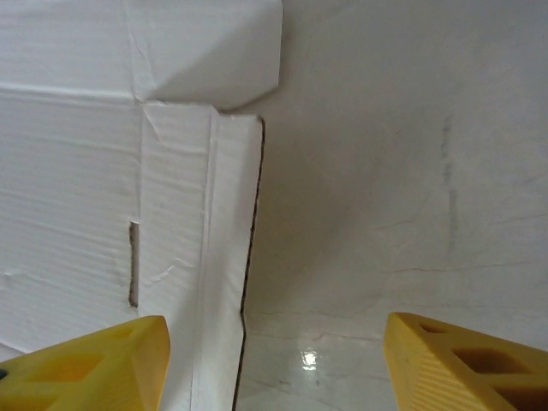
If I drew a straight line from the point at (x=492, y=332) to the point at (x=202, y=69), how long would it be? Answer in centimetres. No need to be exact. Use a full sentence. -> The direct distance between the point at (x=492, y=332) and the point at (x=202, y=69) works out to 13 centimetres.
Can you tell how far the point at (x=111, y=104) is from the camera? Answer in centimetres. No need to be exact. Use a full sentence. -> The distance from the camera to the point at (x=111, y=104) is 14 centimetres.
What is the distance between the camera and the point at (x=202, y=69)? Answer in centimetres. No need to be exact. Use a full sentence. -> The depth of the point at (x=202, y=69) is 12 centimetres.
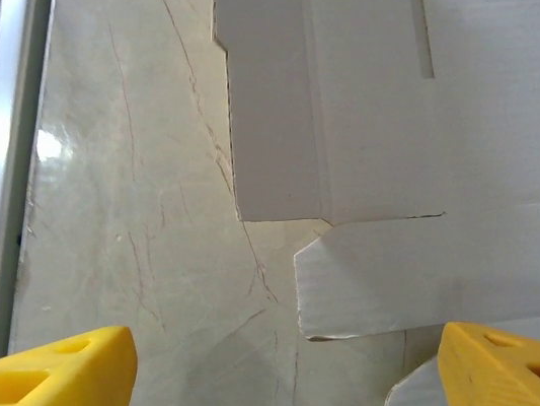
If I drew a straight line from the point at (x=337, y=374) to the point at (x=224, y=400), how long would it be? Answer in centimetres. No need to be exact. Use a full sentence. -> The direct distance between the point at (x=337, y=374) and the point at (x=224, y=400) works out to 4 centimetres.
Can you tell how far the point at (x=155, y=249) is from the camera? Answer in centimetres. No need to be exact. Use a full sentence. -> The distance from the camera to the point at (x=155, y=249) is 13 centimetres.
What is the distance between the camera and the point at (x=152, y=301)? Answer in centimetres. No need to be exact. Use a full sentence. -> The depth of the point at (x=152, y=301) is 13 centimetres.
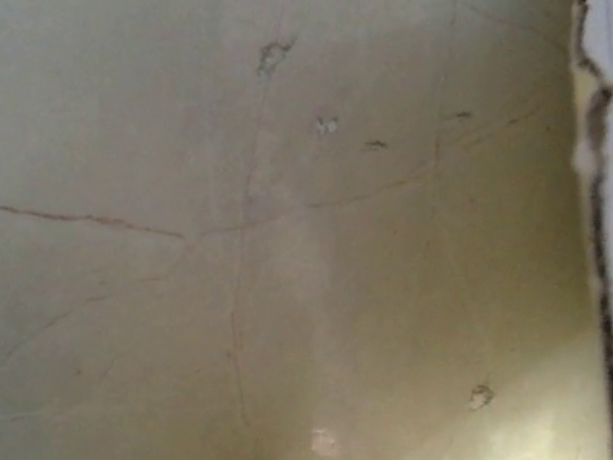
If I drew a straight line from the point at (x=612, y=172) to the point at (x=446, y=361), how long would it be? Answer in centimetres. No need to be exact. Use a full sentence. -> The direct distance between the point at (x=612, y=172) and the point at (x=446, y=361) works out to 3 centimetres.
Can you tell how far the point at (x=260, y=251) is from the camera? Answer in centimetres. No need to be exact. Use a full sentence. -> The distance from the camera to the point at (x=260, y=251) is 7 centimetres.
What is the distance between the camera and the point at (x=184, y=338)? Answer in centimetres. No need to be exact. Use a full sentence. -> The depth of the point at (x=184, y=338) is 7 centimetres.
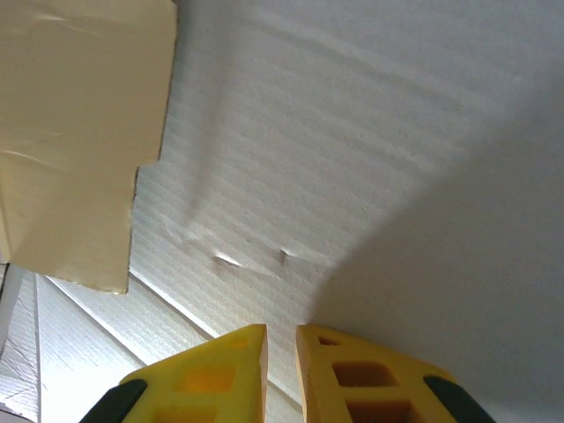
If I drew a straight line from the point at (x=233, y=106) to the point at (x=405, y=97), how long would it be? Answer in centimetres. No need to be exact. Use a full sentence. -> The direct distance between the point at (x=233, y=106) and the point at (x=405, y=97) works out to 4 centimetres.
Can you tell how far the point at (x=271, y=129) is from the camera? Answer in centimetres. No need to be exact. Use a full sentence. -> The distance from the camera to the point at (x=271, y=129) is 8 centimetres.
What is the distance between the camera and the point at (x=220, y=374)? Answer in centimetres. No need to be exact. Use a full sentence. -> The depth of the point at (x=220, y=374) is 7 centimetres.
